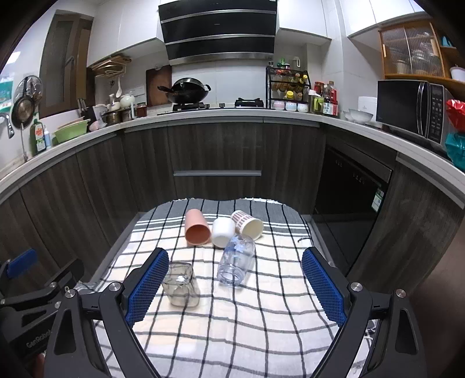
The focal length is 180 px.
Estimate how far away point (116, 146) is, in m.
1.010
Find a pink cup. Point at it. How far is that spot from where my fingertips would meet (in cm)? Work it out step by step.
Where the fingertips would meet: pixel (236, 249), depth ≈ 12.9 cm
Pink cup: pixel (197, 233), depth ≈ 52.3 cm
Forward = object depth - fingertip depth = 52.3 - 12.9 = 39.4 cm
Right of the fingertips ≈ -11.4 cm
Down from the fingertips ≈ 6.2 cm
Distance = √(forward² + right² + down²) = √(39.4² + (-11.4)² + 6.2²) = 41.5 cm
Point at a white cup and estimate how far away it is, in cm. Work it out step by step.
Pixel: (223, 228)
Edge pixels: (221, 248), (225, 217)
Span in the image = √((225 - 221)² + (248 - 217)²) = 31 px
Real span ≈ 8.7 cm
Depth = focal length · real span / span in the image = 180 · 8.7 / 31 = 50.5 cm
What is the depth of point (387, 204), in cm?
47.2
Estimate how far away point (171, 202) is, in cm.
72.1
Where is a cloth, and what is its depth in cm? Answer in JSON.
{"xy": [268, 326], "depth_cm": 29.0}
